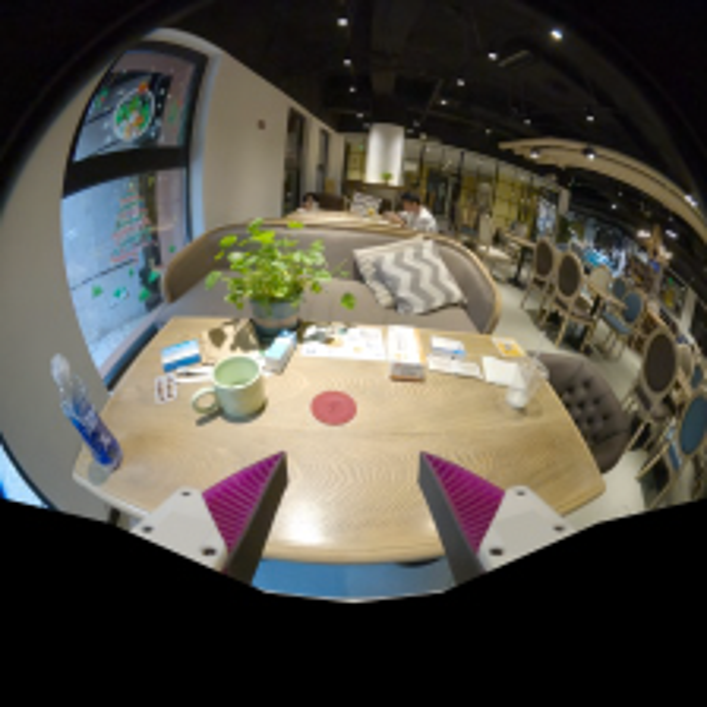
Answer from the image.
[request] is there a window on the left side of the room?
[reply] yes, there's a window on the left.
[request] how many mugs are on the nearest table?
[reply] there is one mug on it.
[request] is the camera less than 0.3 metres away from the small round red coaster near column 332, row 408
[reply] No.
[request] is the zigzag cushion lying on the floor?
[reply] no, it's on the sofa
